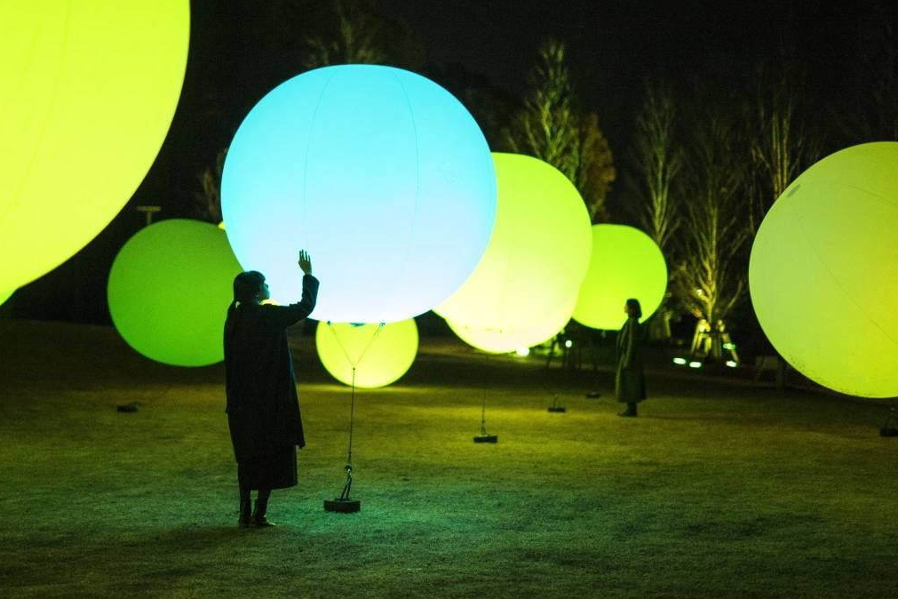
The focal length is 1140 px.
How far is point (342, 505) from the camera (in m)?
8.797
